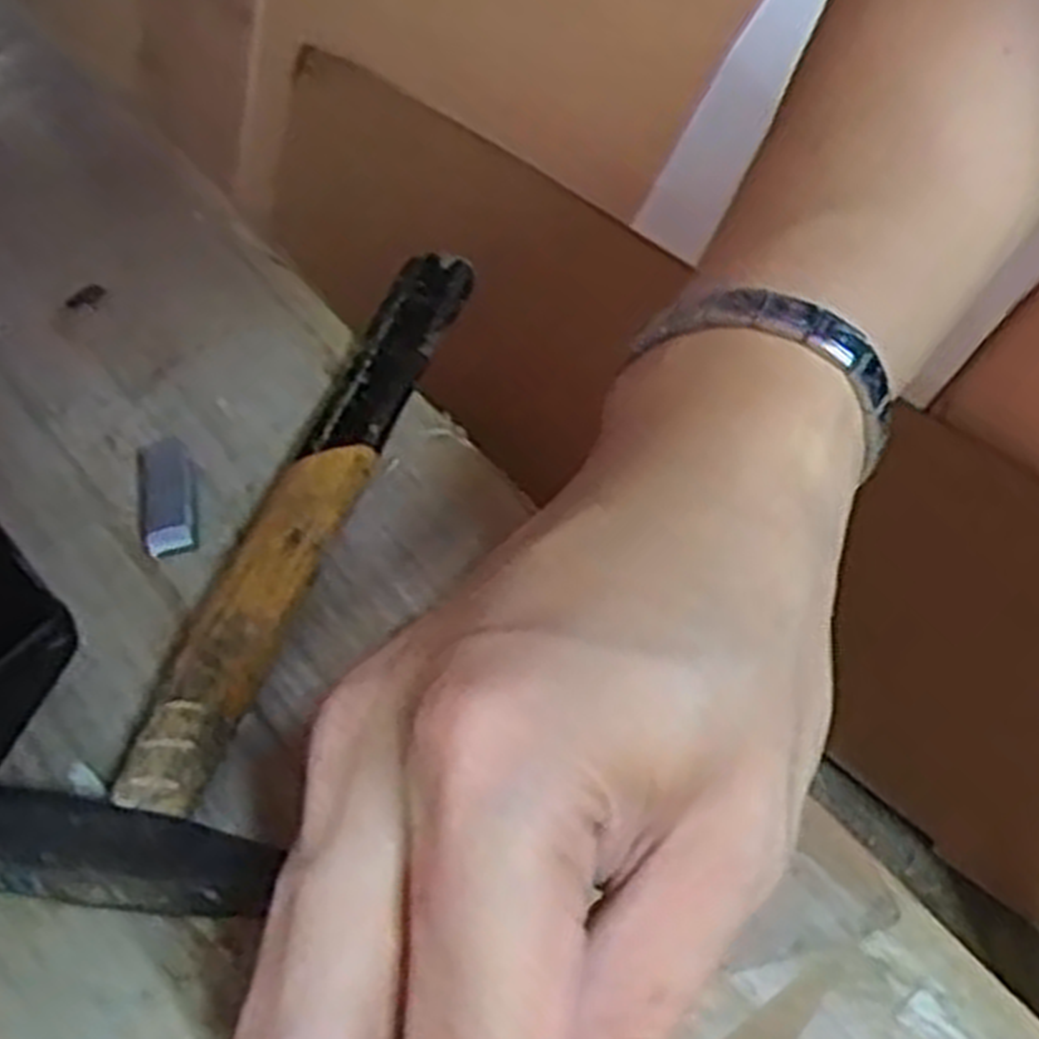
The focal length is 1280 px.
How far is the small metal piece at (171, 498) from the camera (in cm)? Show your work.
Edges: (166, 436), (172, 556)
Real size ~ 3.1 cm
Size in the image = sqrt((172 - 166)**2 + (556 - 436)**2) = 120 px
Distance = focal length * real size / size in the image = 1280 * 3.1 / 120 = 33.1 cm
